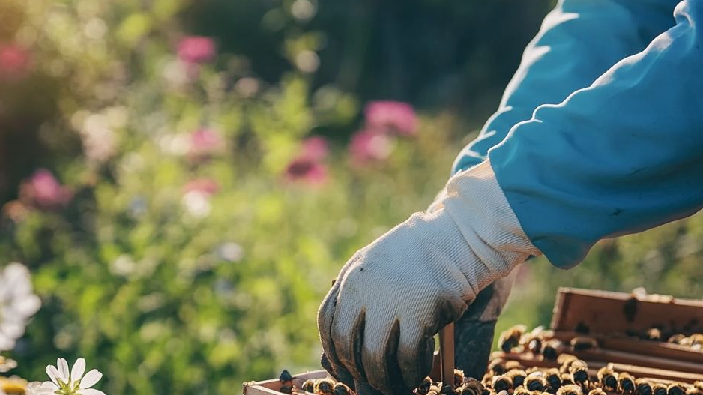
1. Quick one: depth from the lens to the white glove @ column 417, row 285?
About 98.6cm
